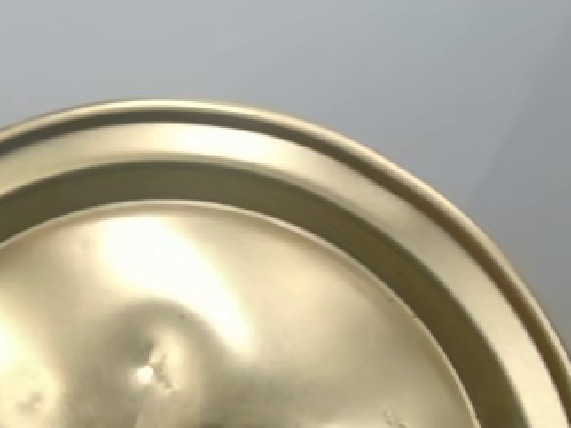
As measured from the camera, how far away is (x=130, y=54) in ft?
1.52

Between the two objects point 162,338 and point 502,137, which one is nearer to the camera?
point 162,338

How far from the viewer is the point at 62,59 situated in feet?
1.46

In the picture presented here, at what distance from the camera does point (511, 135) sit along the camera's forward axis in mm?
599

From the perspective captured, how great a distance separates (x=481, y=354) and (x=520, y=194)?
0.50 meters

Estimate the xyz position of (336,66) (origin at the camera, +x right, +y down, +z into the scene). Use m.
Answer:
(0.036, -0.107, 0.525)

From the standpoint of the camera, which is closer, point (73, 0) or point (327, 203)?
point (327, 203)

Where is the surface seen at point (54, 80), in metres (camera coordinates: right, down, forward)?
(-0.149, -0.086, 0.443)

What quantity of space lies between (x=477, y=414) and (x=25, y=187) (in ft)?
0.34

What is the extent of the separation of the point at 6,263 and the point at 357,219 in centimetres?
7.3

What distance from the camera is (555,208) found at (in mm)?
628

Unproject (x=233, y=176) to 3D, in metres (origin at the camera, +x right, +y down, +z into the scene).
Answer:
(-0.011, -0.007, 0.141)

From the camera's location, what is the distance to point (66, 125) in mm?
140

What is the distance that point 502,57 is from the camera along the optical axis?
0.58 metres

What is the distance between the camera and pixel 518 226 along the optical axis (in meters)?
0.61

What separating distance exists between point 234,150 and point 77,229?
38mm

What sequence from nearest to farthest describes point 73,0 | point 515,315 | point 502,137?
point 515,315, point 73,0, point 502,137

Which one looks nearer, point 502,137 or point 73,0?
point 73,0

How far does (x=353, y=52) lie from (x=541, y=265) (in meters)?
0.26

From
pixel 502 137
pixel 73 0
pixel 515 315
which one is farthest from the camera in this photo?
pixel 502 137

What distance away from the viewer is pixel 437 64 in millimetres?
560

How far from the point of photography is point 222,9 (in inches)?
19.04

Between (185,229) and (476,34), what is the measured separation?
1.576 ft
